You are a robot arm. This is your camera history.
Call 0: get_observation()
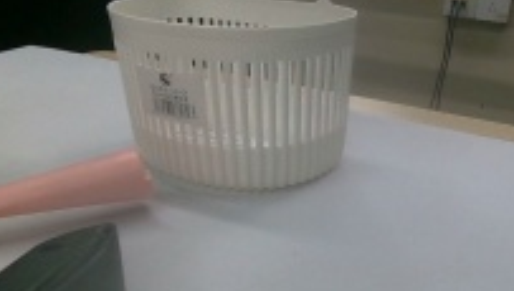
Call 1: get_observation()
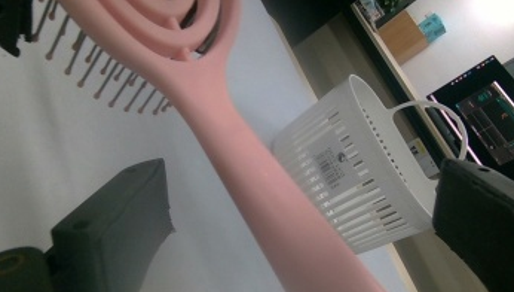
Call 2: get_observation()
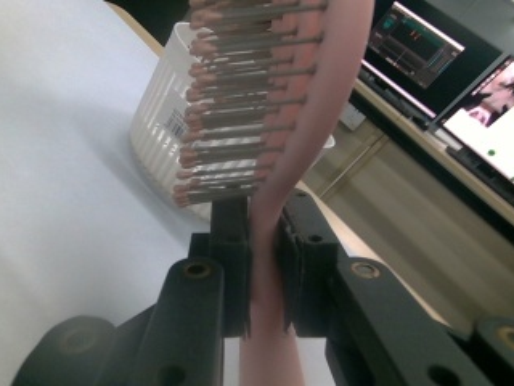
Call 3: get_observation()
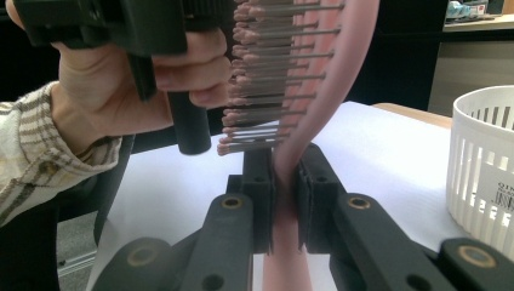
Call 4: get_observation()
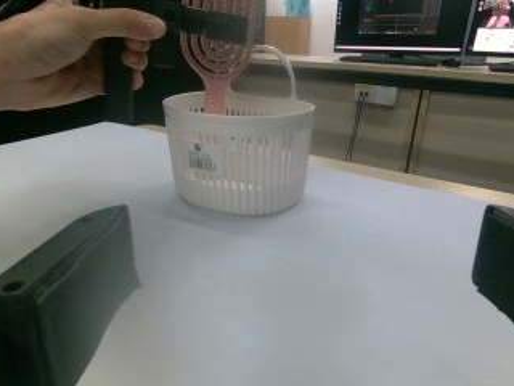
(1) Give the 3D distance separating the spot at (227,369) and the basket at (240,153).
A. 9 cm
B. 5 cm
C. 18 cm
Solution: C
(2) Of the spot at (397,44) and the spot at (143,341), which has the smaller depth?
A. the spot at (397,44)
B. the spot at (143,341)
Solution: B
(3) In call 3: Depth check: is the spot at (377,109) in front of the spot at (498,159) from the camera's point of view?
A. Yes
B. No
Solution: B
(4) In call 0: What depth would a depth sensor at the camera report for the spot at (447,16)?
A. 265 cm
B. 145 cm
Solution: B
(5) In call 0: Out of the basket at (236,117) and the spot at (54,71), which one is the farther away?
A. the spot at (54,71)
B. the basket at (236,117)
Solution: A
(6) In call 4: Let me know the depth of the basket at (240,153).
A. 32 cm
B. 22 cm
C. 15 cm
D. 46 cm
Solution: A
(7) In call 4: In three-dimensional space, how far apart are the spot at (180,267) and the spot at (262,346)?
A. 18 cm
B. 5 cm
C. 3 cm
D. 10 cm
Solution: D
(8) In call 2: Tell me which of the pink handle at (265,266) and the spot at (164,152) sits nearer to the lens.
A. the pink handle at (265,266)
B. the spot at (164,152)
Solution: A
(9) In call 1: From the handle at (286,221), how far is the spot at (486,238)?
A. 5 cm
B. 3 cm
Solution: A
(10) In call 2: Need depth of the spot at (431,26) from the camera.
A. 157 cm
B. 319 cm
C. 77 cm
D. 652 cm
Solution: A
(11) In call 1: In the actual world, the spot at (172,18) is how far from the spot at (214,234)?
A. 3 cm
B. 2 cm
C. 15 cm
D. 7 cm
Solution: C
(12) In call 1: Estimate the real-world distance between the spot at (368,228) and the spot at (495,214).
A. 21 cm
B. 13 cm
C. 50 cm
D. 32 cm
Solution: A
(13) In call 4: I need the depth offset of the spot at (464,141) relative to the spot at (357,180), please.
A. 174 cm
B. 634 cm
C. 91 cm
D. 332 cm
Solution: C
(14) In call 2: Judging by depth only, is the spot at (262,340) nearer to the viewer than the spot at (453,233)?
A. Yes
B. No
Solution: A
